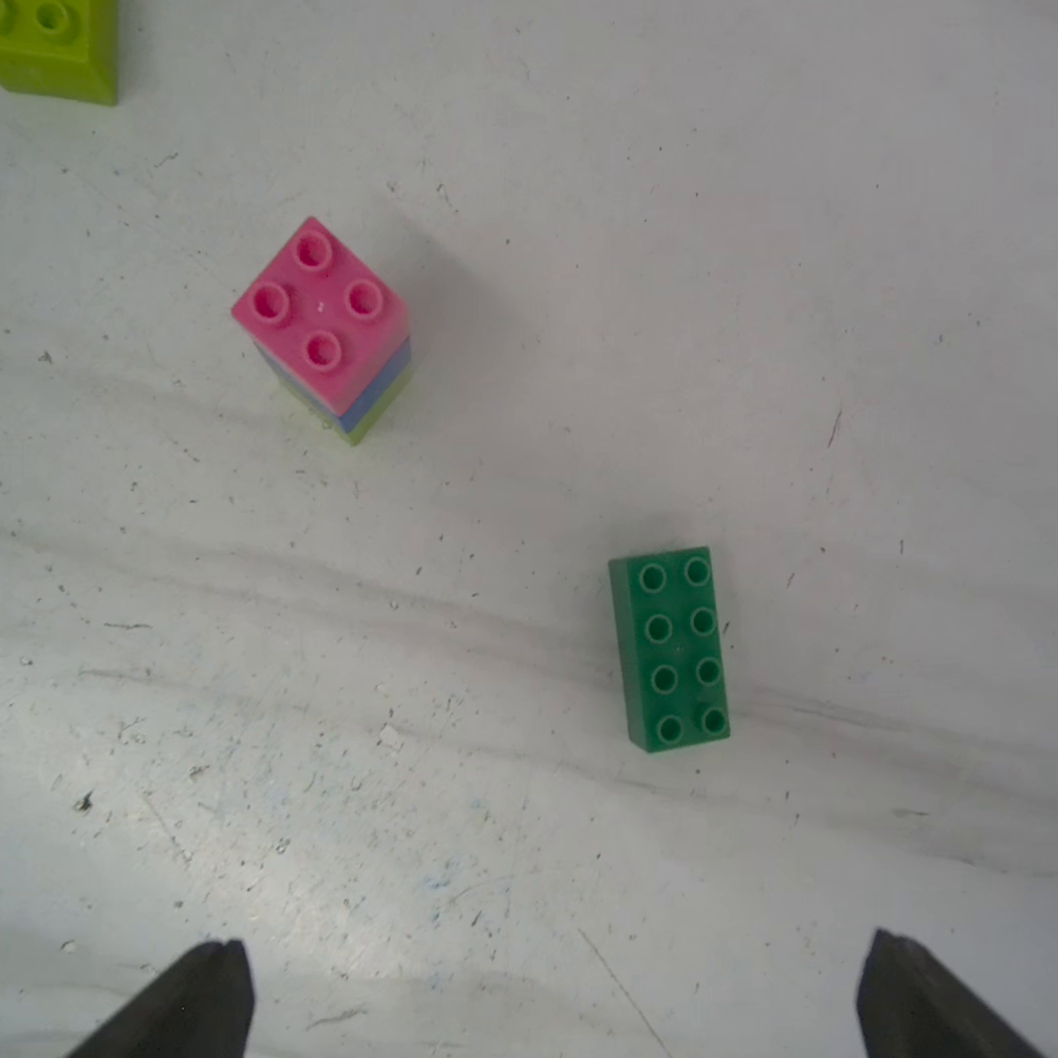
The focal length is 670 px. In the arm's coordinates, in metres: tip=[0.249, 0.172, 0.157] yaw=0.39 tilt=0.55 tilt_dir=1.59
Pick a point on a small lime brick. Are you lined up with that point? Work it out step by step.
Small lime brick: at (45, 43)
Where the gripper would land: (469, 773)
Error right in the image ≈ -0.126 m
Error up in the image ≈ 0.203 m
Image right, in the arm's axes = (cos(yaw), sin(yaw)) = (cos(0.39), sin(0.39)) = (0.925, 0.380)
Image up, in the arm's axes = (-sin(yaw), cos(yaw)) = (-0.380, 0.925)
Move = error right × image right + error up × image up = -0.126 × (0.925, 0.380) + 0.203 × (-0.380, 0.925) = (-0.194, 0.140) m
Target = tip + move = (0.249, 0.172) + (-0.194, 0.140) = (0.055, 0.312) m
Length of the move = √((-0.194)² + 0.140²) = 0.239 m
Lined up (within 0.02 m)? 0.239 ≥ 0.02, so no
